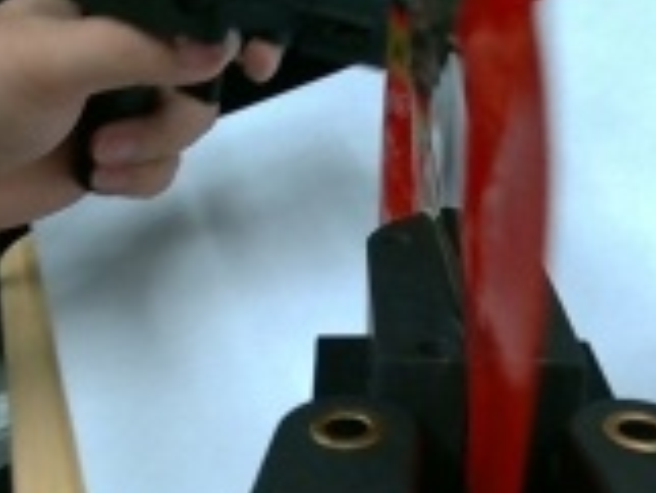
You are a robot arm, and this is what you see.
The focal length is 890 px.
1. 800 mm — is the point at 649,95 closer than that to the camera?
yes
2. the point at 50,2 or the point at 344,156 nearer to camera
The point at 50,2 is the nearer one.
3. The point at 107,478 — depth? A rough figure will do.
Somewhere near 288 mm.
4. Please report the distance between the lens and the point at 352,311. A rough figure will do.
Somewhere near 323 mm.
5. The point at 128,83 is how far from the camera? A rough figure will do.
287 mm or so.
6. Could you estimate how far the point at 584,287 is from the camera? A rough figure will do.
Its depth is about 298 mm.
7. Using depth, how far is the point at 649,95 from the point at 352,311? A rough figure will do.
It's about 174 mm.
